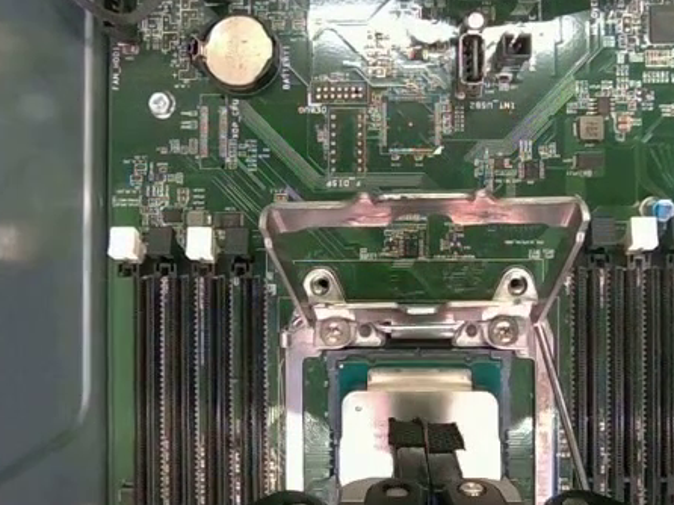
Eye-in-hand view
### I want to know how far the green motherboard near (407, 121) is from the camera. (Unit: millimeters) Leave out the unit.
170

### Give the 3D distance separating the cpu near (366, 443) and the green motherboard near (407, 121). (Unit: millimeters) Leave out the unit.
91

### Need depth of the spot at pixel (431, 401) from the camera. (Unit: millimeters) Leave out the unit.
164

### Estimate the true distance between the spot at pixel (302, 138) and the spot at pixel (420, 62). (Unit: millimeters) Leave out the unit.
41

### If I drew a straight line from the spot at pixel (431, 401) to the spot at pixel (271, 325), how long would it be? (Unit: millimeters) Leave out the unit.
50

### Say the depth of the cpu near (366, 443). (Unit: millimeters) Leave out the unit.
166

